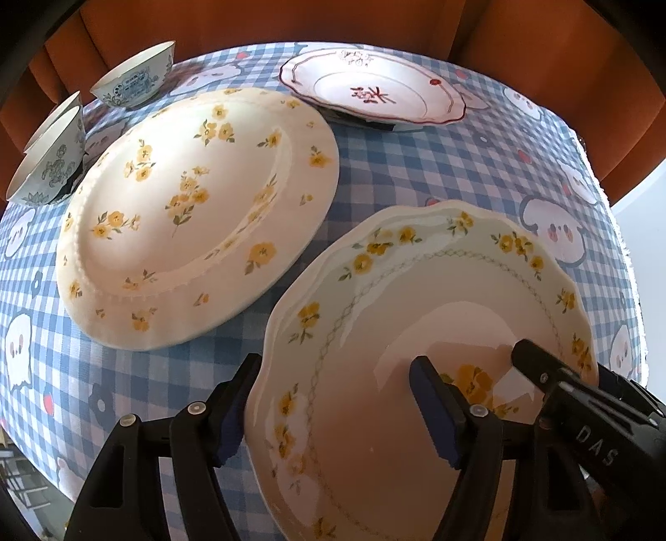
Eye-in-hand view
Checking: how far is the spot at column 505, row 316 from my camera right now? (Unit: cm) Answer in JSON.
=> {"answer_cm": 13}
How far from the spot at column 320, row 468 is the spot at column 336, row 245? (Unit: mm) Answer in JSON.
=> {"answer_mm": 101}
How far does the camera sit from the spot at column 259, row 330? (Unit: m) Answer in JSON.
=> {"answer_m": 0.13}
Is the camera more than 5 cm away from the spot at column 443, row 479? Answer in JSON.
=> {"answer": true}
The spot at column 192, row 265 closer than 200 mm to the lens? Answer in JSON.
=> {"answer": true}
